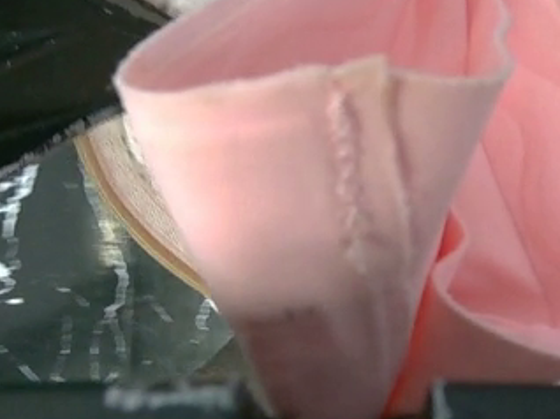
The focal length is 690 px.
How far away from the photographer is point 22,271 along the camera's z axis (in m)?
0.325

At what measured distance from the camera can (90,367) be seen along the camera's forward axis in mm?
315

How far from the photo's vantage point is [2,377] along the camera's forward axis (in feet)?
1.093

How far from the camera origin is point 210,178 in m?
0.064

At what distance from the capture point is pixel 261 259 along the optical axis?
6.6 cm

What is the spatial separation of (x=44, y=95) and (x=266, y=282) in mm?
97

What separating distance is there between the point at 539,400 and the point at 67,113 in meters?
0.136

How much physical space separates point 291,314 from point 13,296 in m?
0.288

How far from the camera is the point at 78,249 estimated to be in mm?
314

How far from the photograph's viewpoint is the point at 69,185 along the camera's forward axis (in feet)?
1.029

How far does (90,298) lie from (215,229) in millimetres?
261

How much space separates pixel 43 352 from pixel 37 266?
3.9 centimetres

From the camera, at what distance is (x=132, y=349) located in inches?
12.08

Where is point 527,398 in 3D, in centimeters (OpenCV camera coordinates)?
(1.2, 0.9, 3.3)

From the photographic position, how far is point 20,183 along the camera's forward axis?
323mm

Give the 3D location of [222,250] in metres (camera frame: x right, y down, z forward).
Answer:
(-0.005, 0.004, 0.067)

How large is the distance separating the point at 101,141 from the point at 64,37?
59 mm

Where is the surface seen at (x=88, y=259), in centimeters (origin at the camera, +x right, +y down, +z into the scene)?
(-8.2, 2.1, 31.2)
